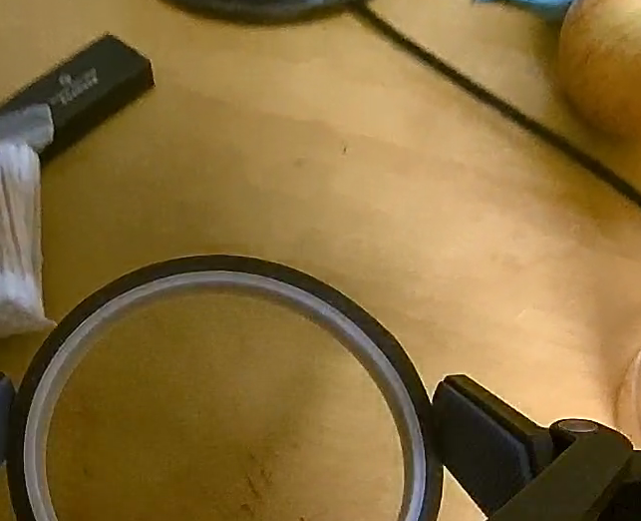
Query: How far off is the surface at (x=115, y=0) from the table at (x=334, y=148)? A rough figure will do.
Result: 15 cm
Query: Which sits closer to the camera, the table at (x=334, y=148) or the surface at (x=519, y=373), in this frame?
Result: The surface at (x=519, y=373)
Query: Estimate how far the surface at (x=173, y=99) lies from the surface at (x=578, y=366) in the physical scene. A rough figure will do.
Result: 20 cm
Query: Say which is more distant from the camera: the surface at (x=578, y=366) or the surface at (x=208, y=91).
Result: The surface at (x=208, y=91)
